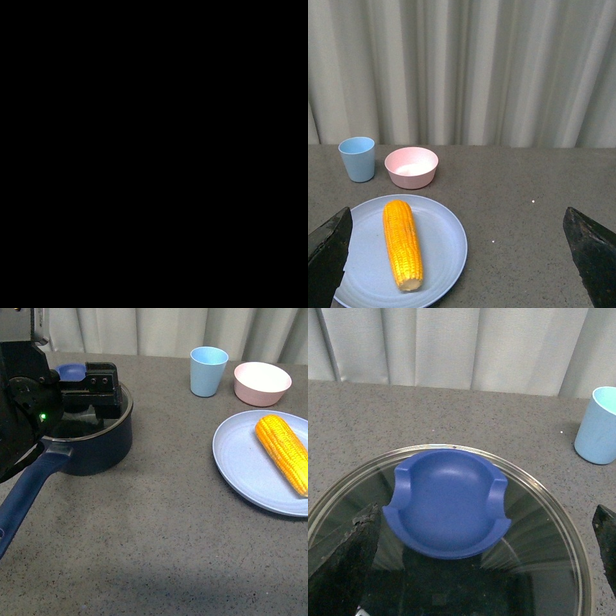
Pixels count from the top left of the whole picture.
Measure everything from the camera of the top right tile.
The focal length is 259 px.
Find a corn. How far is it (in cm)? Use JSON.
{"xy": [401, 243], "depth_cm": 37.7}
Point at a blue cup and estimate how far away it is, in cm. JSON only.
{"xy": [358, 158], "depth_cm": 54.0}
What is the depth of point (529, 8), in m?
0.576
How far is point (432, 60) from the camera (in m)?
0.642
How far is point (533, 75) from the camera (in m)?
0.634
